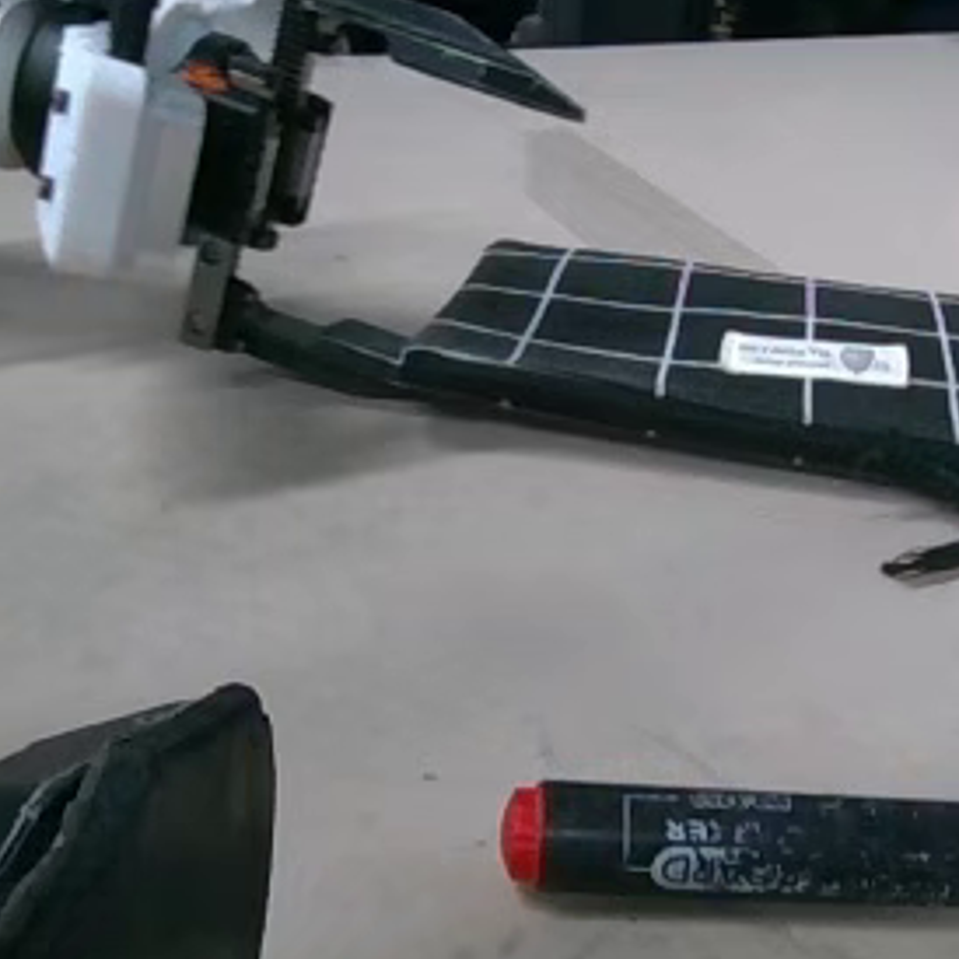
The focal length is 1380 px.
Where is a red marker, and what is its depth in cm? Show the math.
Location: (575, 838)
Edges: (864, 904), (867, 799)
Span in pixels = sqrt((867 - 864)^2 + (904 - 799)^2) = 105 px
True span ≈ 1.8 cm
Depth = focal length * true span / span in pixels = 1380 * 1.8 / 105 = 23.7 cm
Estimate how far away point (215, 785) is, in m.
0.089
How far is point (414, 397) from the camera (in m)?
0.374
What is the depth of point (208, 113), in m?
0.316
